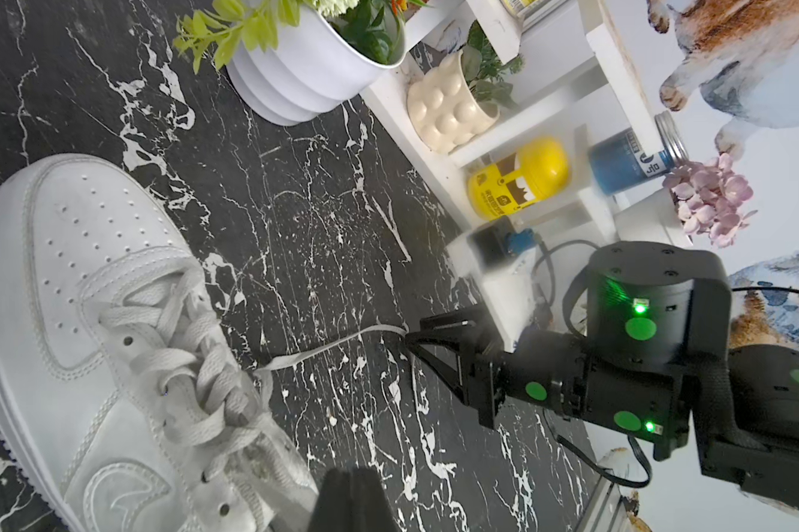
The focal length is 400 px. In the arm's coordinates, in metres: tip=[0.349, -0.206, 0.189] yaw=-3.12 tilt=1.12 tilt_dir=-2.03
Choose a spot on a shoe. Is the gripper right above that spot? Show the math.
Shoe: at (145, 440)
Spot straight below the gripper: (196, 484)
Gap right in the image ~ -0.015 m
Gap up in the image ~ 0.015 m
Image right, in the arm's axes = (cos(yaw), sin(yaw)) = (cos(-3.12), sin(-3.12)) = (-1.000, -0.022)
Image up, in the arm's axes = (-sin(yaw), cos(yaw)) = (0.022, -1.000)
Move = gap right * image right + gap up * image up = -0.015 * (-1.000, -0.022) + 0.015 * (0.022, -1.000) = (0.015, -0.015) m
Goal = tip + move = (0.349, -0.206) + (0.015, -0.015) = (0.364, -0.221) m
Length of the move = sqrt(0.015**2 + (-0.015)**2) = 0.021 m
Lined up (within 0.02 m)? 0.021 >= 0.02, so no
